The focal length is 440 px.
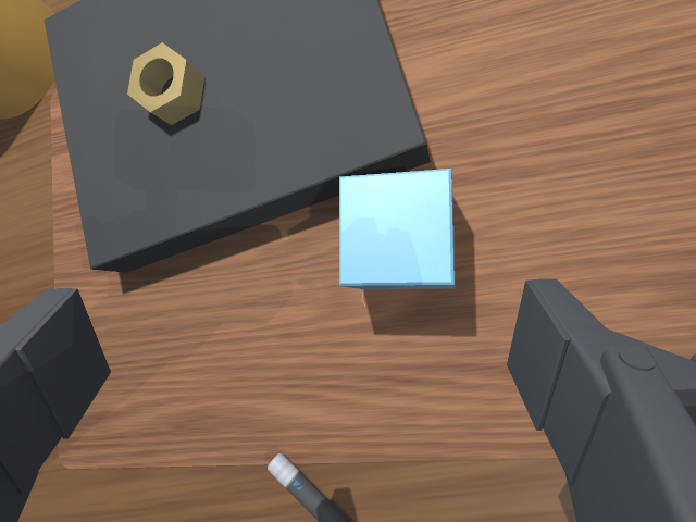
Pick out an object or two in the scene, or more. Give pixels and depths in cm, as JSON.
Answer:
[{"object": "box", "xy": [250, 125], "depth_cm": 22.5}, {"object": "cube", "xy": [397, 231], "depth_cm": 18.2}, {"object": "nut", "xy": [154, 79], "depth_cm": 23.4}]

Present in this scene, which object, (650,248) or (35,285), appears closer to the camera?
(650,248)

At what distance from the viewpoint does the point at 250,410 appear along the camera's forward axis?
242 mm

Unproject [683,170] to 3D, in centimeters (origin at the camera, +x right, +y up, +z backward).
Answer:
(15.4, 4.2, -20.0)

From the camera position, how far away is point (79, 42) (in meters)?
0.259

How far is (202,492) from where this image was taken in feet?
0.804

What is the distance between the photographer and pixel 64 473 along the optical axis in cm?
26.9

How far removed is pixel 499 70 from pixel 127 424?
0.290 metres

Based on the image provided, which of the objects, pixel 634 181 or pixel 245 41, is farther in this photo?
pixel 245 41

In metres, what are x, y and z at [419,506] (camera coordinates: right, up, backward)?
(0.035, -0.122, -0.216)

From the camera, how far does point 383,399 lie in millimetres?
224

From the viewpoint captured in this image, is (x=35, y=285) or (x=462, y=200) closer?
(x=462, y=200)

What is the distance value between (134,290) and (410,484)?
19.4 centimetres

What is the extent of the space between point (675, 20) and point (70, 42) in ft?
1.075

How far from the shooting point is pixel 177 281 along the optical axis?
0.856 feet

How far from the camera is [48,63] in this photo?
11.56 inches

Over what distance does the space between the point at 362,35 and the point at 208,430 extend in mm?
227

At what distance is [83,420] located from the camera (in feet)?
0.880
